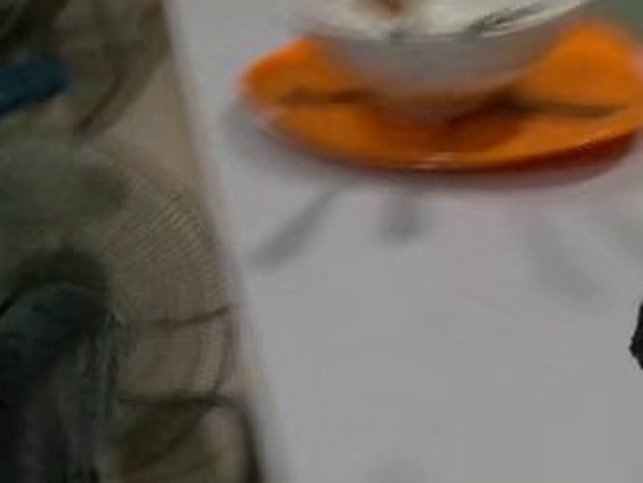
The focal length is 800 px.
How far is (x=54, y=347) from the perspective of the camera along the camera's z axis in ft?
0.272

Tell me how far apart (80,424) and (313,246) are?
0.265 metres

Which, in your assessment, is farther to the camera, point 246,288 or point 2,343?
point 246,288

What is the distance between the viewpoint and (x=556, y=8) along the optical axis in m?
0.368

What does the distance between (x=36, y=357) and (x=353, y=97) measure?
1.276 ft

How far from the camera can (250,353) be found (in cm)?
29.8

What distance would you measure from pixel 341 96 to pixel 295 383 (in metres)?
0.220

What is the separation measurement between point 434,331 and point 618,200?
0.395 feet

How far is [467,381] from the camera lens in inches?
10.86

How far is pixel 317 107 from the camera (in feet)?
1.451

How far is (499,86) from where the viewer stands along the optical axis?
39.9cm

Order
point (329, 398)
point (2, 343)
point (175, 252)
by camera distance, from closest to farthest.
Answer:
point (2, 343) → point (329, 398) → point (175, 252)

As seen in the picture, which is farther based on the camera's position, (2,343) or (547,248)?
(547,248)

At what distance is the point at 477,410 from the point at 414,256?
0.295 feet

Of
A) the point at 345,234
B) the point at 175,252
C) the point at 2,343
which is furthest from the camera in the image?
the point at 175,252

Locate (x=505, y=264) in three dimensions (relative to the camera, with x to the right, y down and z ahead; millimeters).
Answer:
(76, 10, 327)

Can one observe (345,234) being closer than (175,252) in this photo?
Yes

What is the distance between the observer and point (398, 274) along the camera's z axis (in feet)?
1.078

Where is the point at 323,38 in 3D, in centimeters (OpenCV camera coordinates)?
(0.1, -9.8, 39.0)

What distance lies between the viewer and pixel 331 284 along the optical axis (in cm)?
32.7

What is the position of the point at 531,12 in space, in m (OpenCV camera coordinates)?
(0.111, -0.121, 0.423)

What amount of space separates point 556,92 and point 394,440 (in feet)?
0.838

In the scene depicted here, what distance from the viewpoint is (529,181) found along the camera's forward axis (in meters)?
0.377
